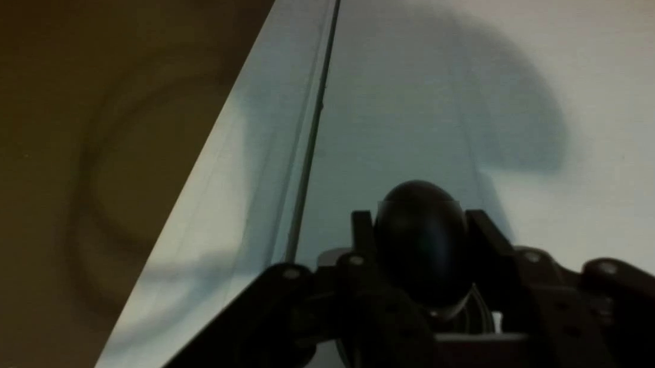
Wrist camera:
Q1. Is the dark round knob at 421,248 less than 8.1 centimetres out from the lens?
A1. no

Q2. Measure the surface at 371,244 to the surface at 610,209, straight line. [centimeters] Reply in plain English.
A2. The 3D distance between the surface at 371,244 and the surface at 610,209 comes to 17 centimetres.

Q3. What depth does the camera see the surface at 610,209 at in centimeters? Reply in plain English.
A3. The surface at 610,209 lies at roughly 23 centimetres from the camera.

